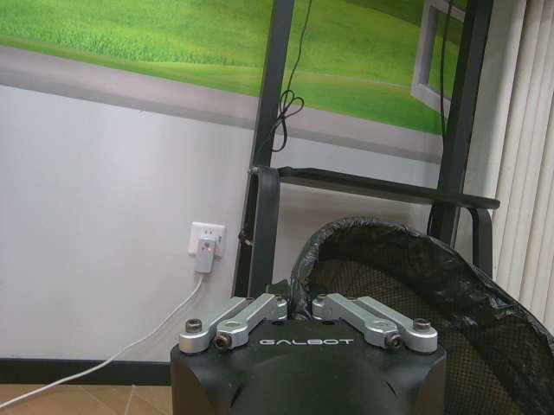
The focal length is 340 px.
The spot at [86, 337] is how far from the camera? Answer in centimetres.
The depth is 83.6 cm.
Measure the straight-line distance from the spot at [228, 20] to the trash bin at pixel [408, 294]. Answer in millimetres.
Approximately 821 mm.
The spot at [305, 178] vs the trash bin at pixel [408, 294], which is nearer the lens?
The trash bin at pixel [408, 294] is in front.
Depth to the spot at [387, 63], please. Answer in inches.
Its depth is about 37.6 in.
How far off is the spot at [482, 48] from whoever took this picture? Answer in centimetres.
That's 87.9 cm.
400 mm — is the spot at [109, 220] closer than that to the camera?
No.
